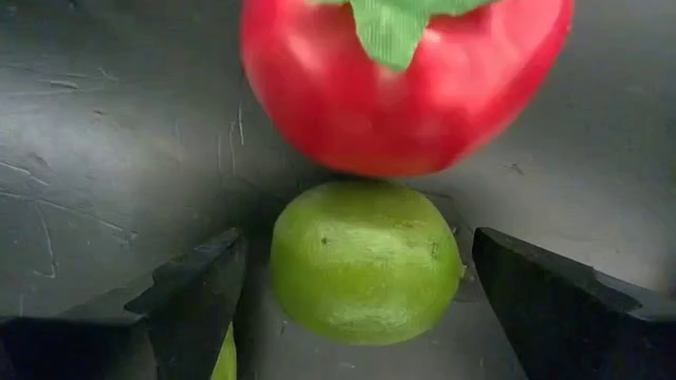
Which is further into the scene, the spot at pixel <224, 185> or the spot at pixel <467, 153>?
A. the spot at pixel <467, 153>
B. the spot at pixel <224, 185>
B
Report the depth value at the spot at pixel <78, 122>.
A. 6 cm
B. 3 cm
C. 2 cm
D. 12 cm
D
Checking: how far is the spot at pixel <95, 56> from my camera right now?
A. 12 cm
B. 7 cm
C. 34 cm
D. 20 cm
A
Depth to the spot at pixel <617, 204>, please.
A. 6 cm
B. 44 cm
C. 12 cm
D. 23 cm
C
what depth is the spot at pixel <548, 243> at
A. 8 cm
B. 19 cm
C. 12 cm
C
